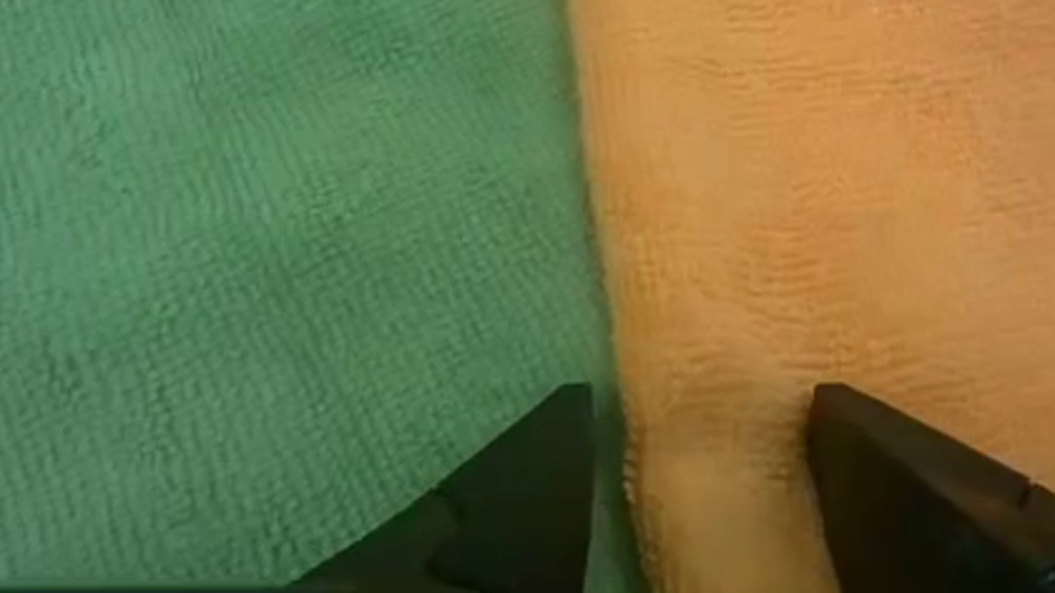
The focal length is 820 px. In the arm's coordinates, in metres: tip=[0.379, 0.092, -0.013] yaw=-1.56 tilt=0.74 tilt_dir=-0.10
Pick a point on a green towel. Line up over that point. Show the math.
Green towel: pixel (207, 267)
Spot straight below the gripper: (704, 411)
Offset right in the image ≈ -0.069 m
Offset up in the image ≈ 0.019 m
Image right, in the arm's axes = (cos(yaw), sin(yaw)) = (cos(-1.56), sin(-1.56)) = (0.011, -1.000)
Image up, in the arm's axes = (-sin(yaw), cos(yaw)) = (1.000, 0.011)
Move = offset right * image right + offset up * image up = -0.069 * (0.011, -1.000) + 0.019 * (1.000, 0.011) = (0.018, 0.069) m
Goal = tip + move = (0.379, 0.092) + (0.018, 0.069) = (0.397, 0.161) m
Length of the move = sqrt(0.018^2 + 0.069^2) = 0.071 m
Lined up to begin with (within 0.02 m)? 0.071 >= 0.02, so no
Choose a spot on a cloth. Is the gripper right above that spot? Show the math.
Cloth: pixel (1006, 146)
Spot straight below the gripper: (704, 411)
Offset right in the image ≈ 0.048 m
Offset up in the image ≈ 0.041 m
Image right, in the arm's axes = (cos(yaw), sin(yaw)) = (cos(-1.56), sin(-1.56)) = (0.011, -1.000)
Image up, in the arm's axes = (-sin(yaw), cos(yaw)) = (1.000, 0.011)
Move = offset right * image right + offset up * image up = 0.048 * (0.011, -1.000) + 0.041 * (1.000, 0.011) = (0.042, -0.048) m
Goal = tip + move = (0.379, 0.092) + (0.042, -0.048) = (0.421, 0.044) m
Length of the move = sqrt(0.042^2 + (-0.048)^2) = 0.064 m
Lined up (within 0.02 m)? 0.064 >= 0.02, so no
